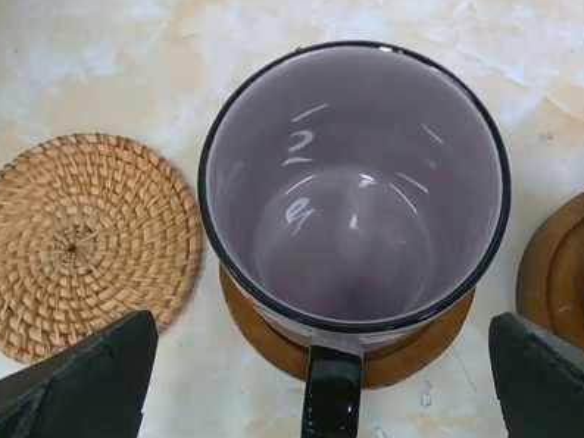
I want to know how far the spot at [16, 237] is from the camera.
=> 25.5 cm.
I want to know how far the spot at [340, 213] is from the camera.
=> 24.0 cm.
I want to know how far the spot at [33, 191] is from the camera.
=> 26.2 cm.
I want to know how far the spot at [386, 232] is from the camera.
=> 23.7 cm.
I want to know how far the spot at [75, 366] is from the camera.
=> 10.7 cm.
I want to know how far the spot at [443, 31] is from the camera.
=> 28.9 cm.
